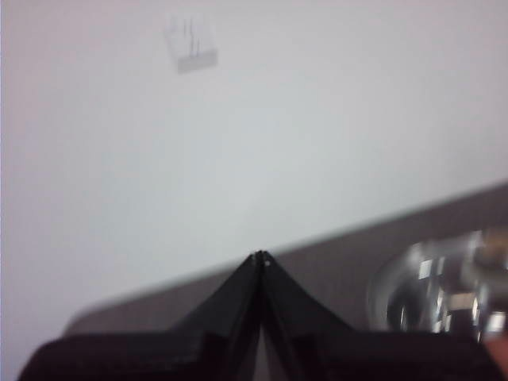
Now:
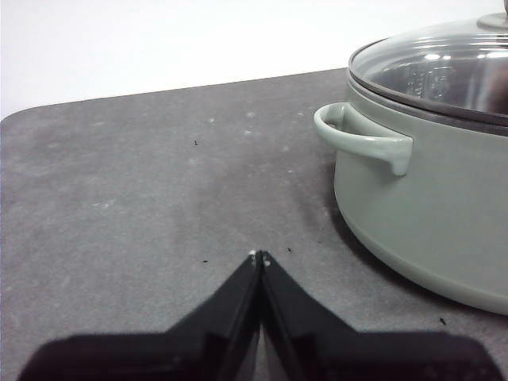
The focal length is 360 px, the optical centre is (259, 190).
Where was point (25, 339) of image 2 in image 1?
out of view
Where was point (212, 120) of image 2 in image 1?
hidden
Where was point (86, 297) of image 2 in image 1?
out of view
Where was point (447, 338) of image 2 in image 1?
on the gripper
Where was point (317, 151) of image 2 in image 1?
hidden
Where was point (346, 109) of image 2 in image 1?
hidden
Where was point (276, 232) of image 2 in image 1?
out of view
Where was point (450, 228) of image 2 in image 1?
out of view
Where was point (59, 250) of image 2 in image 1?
out of view
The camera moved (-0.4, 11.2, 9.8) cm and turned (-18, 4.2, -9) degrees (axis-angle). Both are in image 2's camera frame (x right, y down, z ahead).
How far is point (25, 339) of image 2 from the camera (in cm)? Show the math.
Same point in image 1: out of view, so can't triangulate
Depth by eye ≈ 25.6 cm
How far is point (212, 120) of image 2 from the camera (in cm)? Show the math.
Same point in image 1: hidden, so can't triangulate
Depth by eye ≈ 57.7 cm
